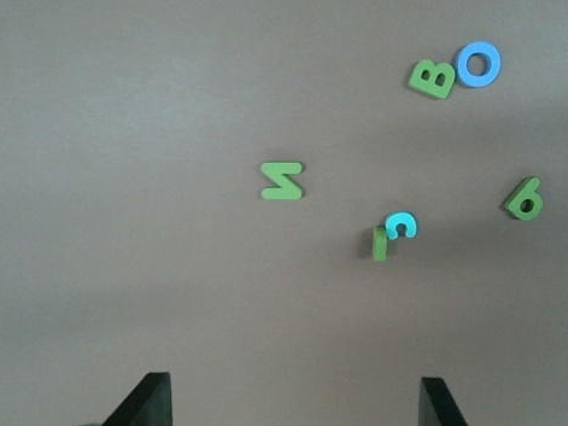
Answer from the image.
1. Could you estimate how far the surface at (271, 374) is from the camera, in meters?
0.423 meters
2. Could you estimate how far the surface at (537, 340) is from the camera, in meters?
0.397 meters
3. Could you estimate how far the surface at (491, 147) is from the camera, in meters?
0.368 meters
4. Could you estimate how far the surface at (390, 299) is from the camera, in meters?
0.400 meters
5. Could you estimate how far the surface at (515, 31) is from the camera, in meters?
0.349 meters
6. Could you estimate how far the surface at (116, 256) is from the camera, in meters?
0.411 meters
